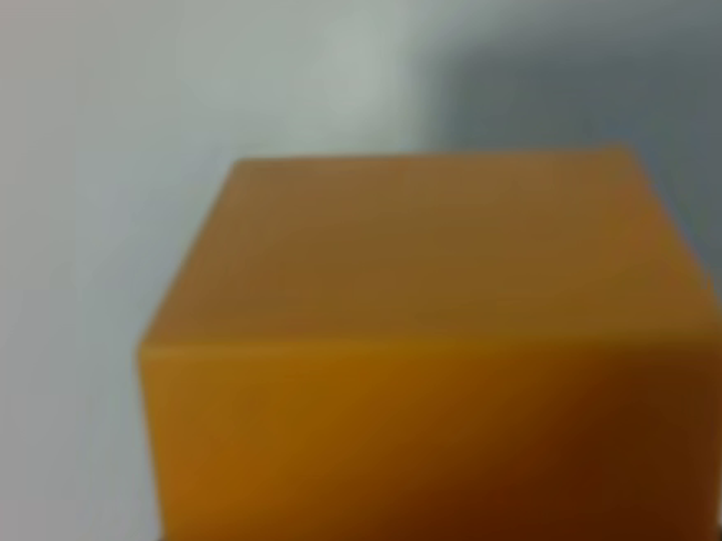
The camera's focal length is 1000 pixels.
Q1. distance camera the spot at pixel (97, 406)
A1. Around 20.4 centimeters.

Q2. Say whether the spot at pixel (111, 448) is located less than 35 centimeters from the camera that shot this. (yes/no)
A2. Yes.

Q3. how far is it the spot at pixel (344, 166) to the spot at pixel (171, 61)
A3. Around 7.3 centimeters.

